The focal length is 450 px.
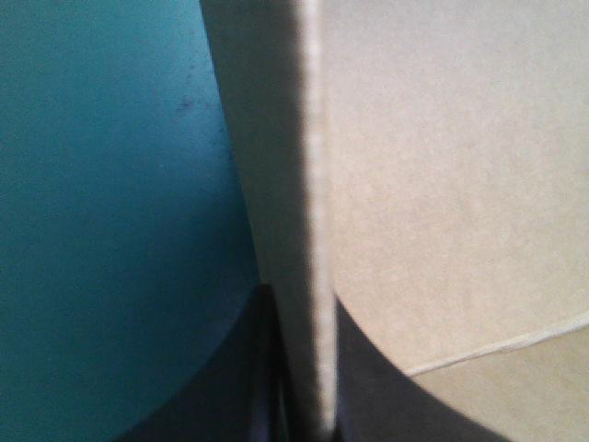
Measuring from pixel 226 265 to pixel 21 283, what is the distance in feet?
0.318

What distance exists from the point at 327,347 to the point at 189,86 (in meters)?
0.181

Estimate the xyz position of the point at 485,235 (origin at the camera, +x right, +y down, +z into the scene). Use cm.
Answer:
(10.4, 2.0, 24.4)

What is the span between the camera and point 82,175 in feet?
0.727

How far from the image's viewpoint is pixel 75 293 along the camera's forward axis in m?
0.223

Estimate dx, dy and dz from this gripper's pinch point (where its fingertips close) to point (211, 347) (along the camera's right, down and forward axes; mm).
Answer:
(-42, 44, 112)

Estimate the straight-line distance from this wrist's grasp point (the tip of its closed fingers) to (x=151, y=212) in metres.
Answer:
0.130

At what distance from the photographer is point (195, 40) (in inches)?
8.92

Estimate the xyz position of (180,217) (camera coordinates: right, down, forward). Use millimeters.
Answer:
(-55, 10, 228)

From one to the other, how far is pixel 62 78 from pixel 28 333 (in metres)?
0.123

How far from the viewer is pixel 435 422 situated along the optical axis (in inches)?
2.38

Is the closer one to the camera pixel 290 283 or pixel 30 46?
pixel 290 283

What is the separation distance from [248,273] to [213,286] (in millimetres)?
19

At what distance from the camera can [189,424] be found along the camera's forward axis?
0.062 meters

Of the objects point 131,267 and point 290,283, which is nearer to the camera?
point 290,283

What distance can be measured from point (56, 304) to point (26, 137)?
3.19 inches

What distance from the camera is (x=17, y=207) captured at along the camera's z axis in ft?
0.717

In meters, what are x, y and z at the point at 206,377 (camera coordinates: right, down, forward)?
(-0.014, 0.030, 0.076)

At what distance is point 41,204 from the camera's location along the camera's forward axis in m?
0.220

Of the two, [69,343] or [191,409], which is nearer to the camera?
[191,409]

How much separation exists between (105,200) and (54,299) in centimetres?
5.3

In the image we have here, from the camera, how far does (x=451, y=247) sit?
242 millimetres

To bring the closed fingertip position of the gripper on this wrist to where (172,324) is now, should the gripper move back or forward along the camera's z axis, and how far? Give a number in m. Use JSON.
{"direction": "forward", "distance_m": 0.109}

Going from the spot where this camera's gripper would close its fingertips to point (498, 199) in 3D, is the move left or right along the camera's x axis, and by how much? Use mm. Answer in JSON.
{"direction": "right", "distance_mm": 109}

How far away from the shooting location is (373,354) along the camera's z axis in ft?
0.270
